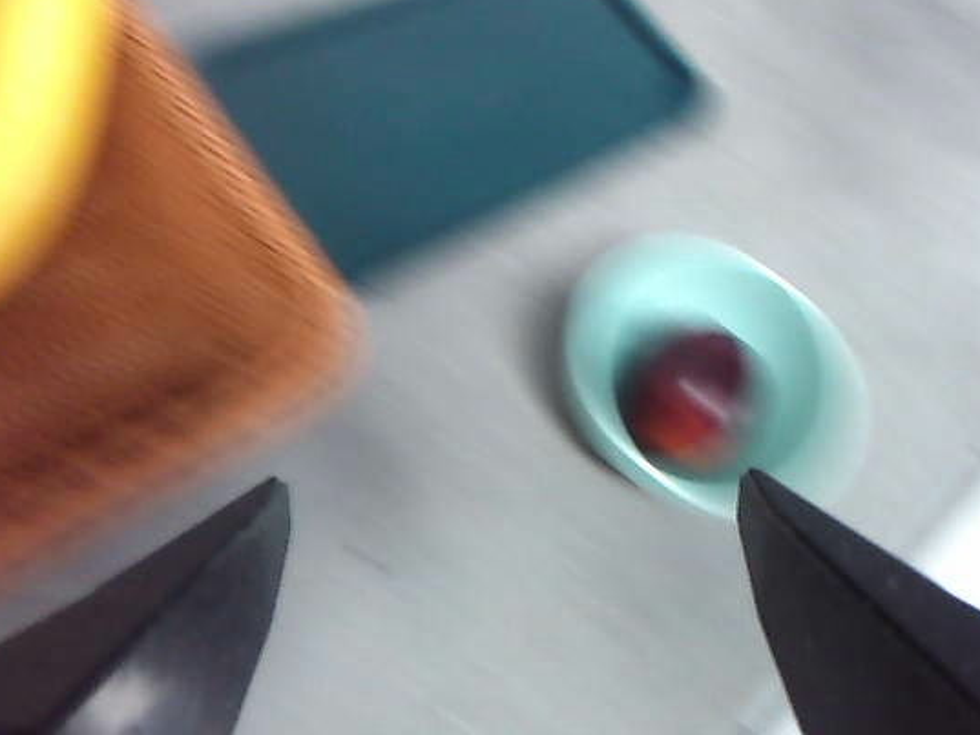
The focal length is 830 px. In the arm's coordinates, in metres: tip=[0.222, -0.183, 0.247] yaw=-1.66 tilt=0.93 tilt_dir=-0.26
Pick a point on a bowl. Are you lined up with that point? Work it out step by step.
Bowl: at (823, 389)
Going straight down, the gripper lands at: (389, 692)
Gap right in the image ~ 0.178 m
Gap up in the image ~ 0.119 m
Image right, in the arm's axes = (cos(yaw), sin(yaw)) = (cos(-1.66), sin(-1.66)) = (-0.089, -0.996)
Image up, in the arm's axes = (-sin(yaw), cos(yaw)) = (0.996, -0.089)
Move = gap right * image right + gap up * image up = 0.178 * (-0.089, -0.996) + 0.119 * (0.996, -0.089) = (0.103, -0.188) m
Goal = tip + move = (0.222, -0.183) + (0.103, -0.188) = (0.325, -0.371) m
Length of the move = sqrt(0.103**2 + (-0.188)**2) = 0.214 m
Lined up (within 0.02 m)? 0.214 >= 0.02, so no
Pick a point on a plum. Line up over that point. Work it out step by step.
Plum: at (690, 396)
Going straight down, the gripper lands at: (389, 692)
Gap right in the image ~ 0.111 m
Gap up in the image ~ 0.106 m
Image right, in the arm's axes = (cos(yaw), sin(yaw)) = (cos(-1.66), sin(-1.66)) = (-0.089, -0.996)
Image up, in the arm's axes = (-sin(yaw), cos(yaw)) = (0.996, -0.089)
Move = gap right * image right + gap up * image up = 0.111 * (-0.089, -0.996) + 0.106 * (0.996, -0.089) = (0.096, -0.120) m
Goal = tip + move = (0.222, -0.183) + (0.096, -0.120) = (0.318, -0.303) m
Length of the move = sqrt(0.096**2 + (-0.120)**2) = 0.154 m
Lined up before moving (within 0.02 m)? 0.154 >= 0.02, so no
